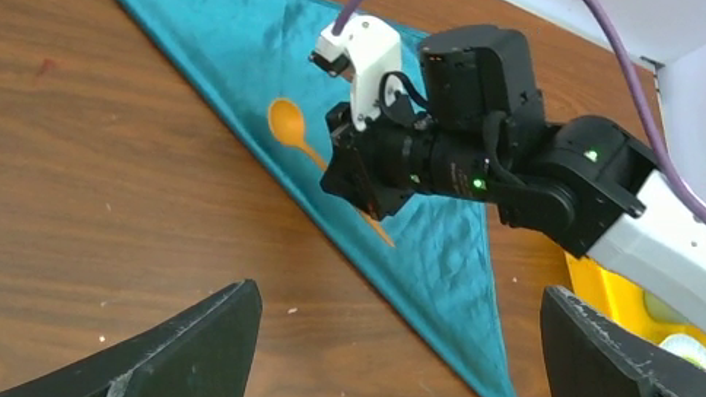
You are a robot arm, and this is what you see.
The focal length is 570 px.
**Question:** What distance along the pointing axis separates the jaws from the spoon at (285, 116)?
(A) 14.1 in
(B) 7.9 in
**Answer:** A

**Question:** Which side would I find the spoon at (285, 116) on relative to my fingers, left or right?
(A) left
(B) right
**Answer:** A

